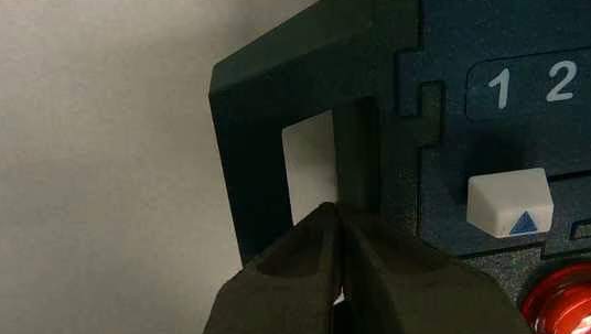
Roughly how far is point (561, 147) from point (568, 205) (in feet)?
0.06

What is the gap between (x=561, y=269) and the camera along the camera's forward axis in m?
0.14

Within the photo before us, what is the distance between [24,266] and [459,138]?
19.8 cm

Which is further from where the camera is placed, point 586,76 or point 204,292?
point 204,292

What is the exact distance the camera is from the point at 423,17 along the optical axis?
9.5 cm

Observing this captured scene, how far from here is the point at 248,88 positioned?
10.1cm

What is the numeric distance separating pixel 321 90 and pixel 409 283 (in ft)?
0.14

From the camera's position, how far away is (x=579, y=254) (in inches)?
5.29

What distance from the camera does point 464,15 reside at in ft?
0.32

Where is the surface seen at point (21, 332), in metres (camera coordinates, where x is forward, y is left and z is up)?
(0.240, 0.133, -0.080)

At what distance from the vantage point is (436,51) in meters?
0.10

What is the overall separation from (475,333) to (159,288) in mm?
189

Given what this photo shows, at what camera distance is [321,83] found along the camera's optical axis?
101 mm

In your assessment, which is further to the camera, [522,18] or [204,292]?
[204,292]

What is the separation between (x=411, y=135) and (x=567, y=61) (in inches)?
1.50

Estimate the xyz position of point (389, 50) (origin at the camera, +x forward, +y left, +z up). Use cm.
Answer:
(9.8, -2.0, 2.5)

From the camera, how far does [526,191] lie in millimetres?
109

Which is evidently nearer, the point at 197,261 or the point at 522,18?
the point at 522,18

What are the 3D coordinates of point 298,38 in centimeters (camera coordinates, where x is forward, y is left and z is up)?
(10.3, -0.1, 2.8)

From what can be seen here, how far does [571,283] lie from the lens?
0.14 m
